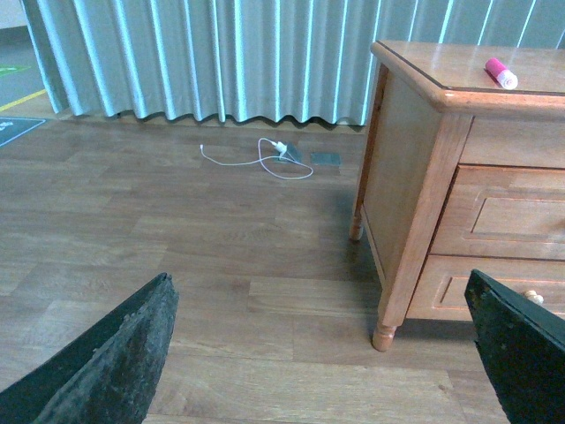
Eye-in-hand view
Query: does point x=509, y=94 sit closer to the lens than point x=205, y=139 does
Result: yes
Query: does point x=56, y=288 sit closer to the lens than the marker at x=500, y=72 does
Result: no
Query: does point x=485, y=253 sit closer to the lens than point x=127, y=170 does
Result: yes
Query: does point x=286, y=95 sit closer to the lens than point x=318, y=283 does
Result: no
